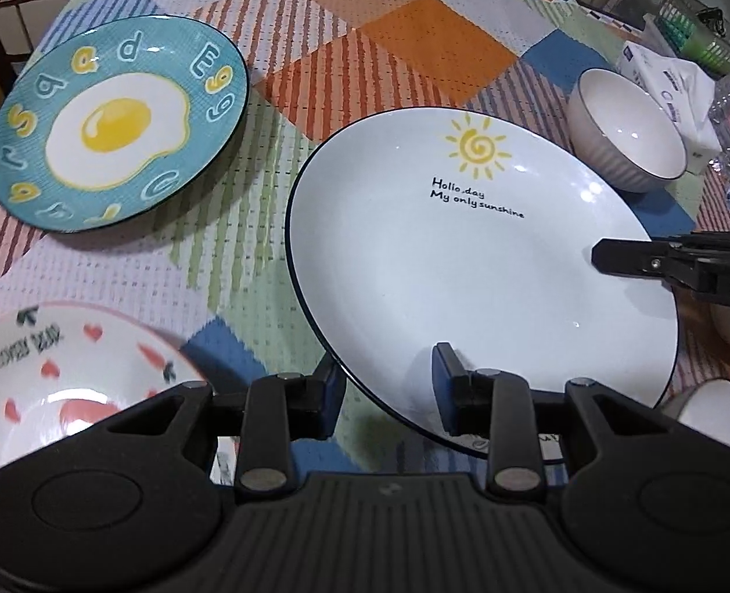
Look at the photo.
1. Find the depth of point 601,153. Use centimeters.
around 26.8 centimeters
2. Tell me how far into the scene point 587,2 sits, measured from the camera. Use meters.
around 1.008 meters
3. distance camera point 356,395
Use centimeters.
around 22.6 centimeters
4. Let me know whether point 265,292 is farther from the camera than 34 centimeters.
no
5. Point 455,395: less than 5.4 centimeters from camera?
no
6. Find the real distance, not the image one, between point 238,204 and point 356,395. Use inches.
around 5.2 inches
